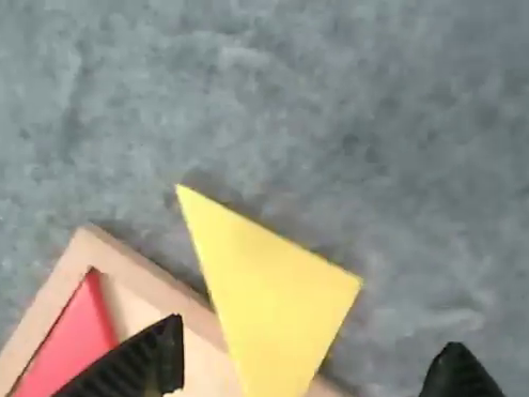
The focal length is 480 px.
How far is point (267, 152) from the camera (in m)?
0.163
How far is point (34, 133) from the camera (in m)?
0.168
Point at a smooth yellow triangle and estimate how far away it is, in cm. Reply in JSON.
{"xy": [281, 299], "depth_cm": 17.6}
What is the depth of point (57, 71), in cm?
16.1
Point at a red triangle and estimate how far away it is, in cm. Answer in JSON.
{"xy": [81, 336], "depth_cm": 18.6}
